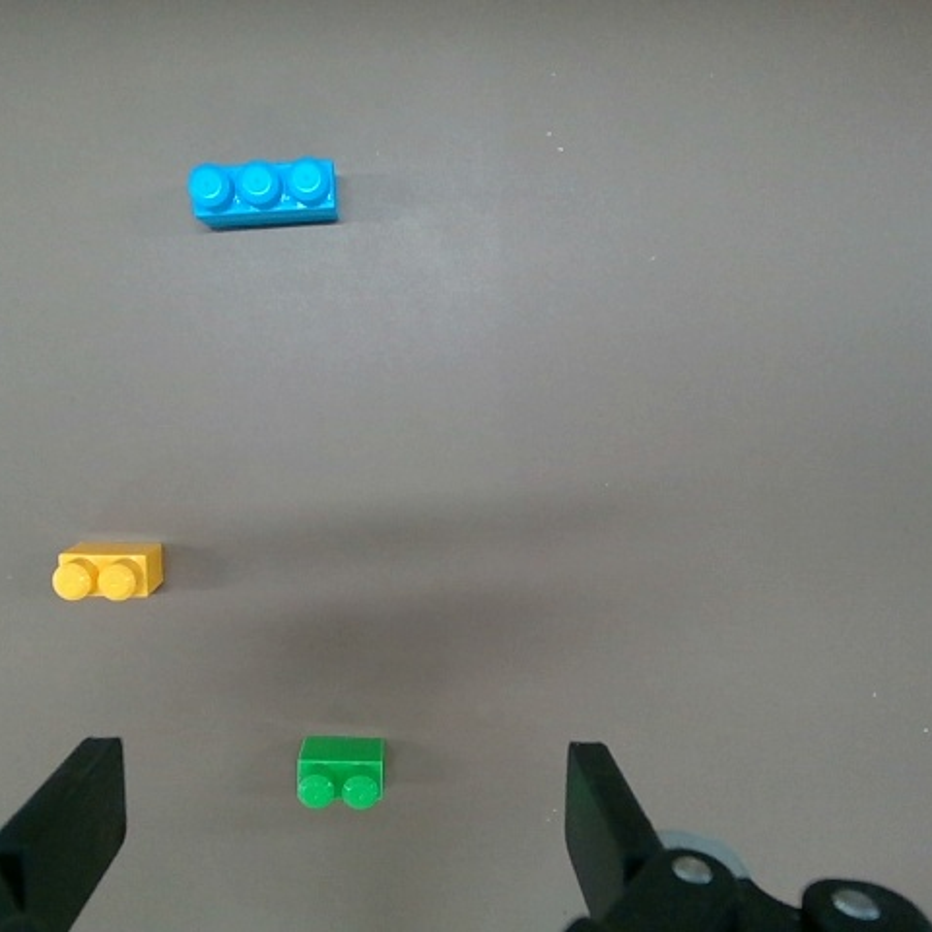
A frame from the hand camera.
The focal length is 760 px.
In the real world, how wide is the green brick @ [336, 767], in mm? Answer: 63
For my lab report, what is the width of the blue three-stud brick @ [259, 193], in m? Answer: 0.041
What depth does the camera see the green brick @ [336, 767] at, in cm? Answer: 55.3
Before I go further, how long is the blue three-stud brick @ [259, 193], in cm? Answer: 9.5
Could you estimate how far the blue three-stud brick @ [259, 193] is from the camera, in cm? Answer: 48.7
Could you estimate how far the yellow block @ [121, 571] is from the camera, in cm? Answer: 52.1
